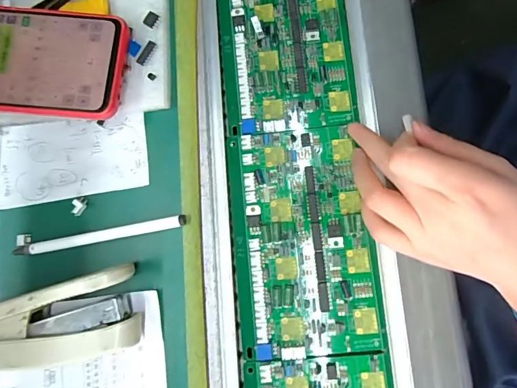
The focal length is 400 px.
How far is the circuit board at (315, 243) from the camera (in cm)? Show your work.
Edges: (291, 132), (311, 357)
Actual size ≈ 16.0 cm
Apparent size = √((311 - 291)² + (357 - 132)²) = 226 px
Depth = focal length · actual size / apparent size = 400 · 16.0 / 226 = 28.3 cm
